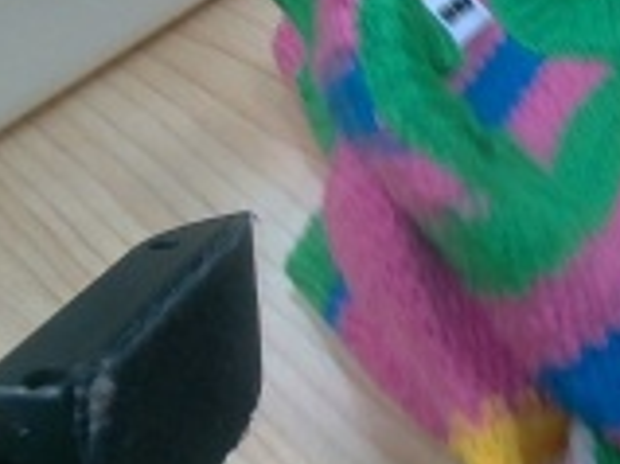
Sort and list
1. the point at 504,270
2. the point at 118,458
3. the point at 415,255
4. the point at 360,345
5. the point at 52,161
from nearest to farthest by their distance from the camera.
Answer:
the point at 118,458 < the point at 504,270 < the point at 415,255 < the point at 360,345 < the point at 52,161

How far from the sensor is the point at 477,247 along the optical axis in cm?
12.6

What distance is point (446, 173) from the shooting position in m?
0.127

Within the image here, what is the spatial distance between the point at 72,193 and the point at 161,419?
156 millimetres

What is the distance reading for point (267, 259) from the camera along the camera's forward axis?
0.206m

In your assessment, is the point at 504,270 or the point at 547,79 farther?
the point at 547,79

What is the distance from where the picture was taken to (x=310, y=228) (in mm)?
194

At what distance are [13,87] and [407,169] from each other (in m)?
0.140

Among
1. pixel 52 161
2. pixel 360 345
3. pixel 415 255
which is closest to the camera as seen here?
pixel 415 255

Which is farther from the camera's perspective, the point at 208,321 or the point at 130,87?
the point at 130,87

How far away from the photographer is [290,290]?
20.0 centimetres

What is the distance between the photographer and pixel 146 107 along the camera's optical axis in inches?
9.52

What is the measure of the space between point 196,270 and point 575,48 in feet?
0.466

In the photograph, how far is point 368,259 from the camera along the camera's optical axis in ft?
0.511

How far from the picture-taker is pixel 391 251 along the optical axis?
0.497 feet

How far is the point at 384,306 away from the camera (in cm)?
15.3

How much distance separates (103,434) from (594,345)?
8.0 cm

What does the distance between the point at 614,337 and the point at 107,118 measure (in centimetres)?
15.8

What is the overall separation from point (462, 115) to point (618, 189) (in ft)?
0.195

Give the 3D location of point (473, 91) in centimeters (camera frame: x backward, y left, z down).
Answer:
(-19.2, -3.7, -3.2)

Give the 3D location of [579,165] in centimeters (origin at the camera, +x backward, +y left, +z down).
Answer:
(-17.5, -5.7, -1.4)

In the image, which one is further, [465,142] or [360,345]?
[360,345]

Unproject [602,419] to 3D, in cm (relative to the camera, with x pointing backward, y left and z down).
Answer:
(-12.4, -4.5, 2.9)
